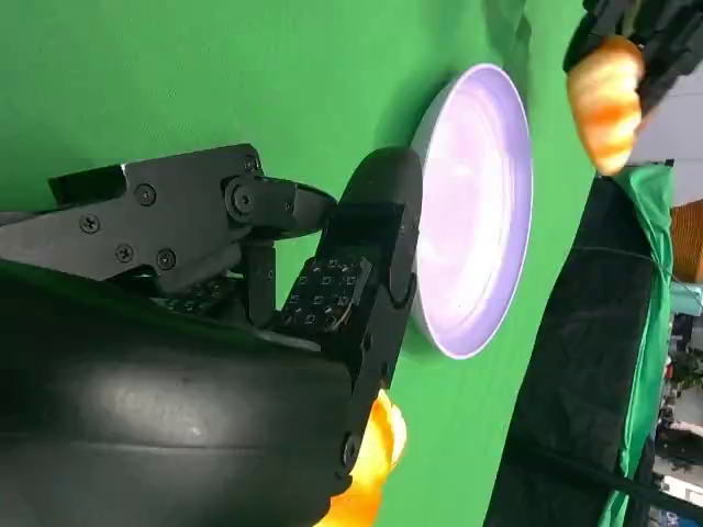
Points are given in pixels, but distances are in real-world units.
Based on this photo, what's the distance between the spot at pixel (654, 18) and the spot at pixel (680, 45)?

0.024 meters

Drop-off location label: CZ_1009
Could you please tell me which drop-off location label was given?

The drop-off location label given is CZ_1009.

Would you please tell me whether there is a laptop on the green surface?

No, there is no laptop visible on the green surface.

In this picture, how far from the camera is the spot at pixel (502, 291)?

0.350 meters

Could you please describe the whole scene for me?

A black robotic gripper fills much of the view above a bright green surface, where a round, pale purple dish sits. Another black gripper holds a golden-brown, bread-like item, and a yellow-orange object is partly hidden behind the nearer gripper. Black and green fabric and a cluttered room can be seen in the background.

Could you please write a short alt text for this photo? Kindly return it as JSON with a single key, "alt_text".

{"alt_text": "Black robot grippers over a green surface with a pale purple dish, one of them holding a bread-like item"}

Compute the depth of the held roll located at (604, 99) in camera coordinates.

0.277 meters

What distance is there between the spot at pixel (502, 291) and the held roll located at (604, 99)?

0.154 meters

